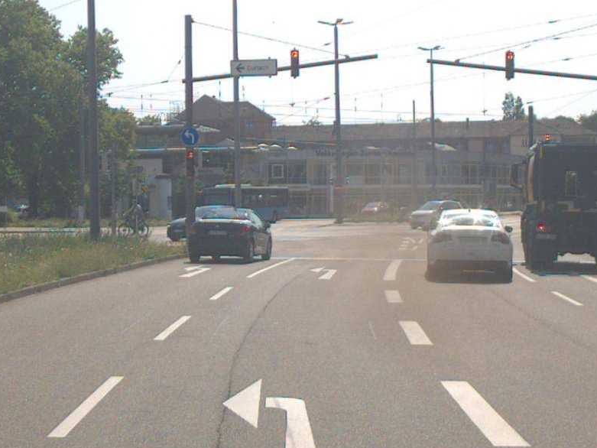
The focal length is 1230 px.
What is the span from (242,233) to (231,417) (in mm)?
23300

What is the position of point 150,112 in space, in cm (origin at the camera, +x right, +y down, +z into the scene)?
(-473, -342, 3940)

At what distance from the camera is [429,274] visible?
27408mm

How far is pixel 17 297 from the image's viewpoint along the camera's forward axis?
1948 centimetres

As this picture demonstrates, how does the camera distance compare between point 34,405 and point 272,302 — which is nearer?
point 34,405

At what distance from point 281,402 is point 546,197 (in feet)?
75.3

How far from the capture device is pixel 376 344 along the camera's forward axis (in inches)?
546

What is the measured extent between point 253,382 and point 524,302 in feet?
33.7

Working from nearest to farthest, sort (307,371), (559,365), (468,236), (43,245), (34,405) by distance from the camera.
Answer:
(34,405), (307,371), (559,365), (468,236), (43,245)

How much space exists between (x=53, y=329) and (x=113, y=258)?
1167 centimetres

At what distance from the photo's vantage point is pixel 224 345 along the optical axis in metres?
13.7

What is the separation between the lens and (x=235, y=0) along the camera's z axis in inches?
1846

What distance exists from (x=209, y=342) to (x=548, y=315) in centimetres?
626

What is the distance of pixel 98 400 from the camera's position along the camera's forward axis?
9.72 meters

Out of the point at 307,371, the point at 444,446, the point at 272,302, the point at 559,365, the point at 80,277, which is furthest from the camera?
the point at 80,277

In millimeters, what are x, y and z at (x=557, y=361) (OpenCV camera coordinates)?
(2600, 1314, 12535)

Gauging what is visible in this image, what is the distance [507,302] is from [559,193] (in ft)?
37.9

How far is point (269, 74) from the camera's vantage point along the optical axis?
39.6 m

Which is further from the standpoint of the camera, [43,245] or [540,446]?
[43,245]

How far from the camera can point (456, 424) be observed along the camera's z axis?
8901 millimetres

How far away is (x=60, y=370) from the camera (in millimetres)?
11401

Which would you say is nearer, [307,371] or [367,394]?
[367,394]

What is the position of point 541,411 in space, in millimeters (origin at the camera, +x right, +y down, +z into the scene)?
(1861, 1373, 9570)
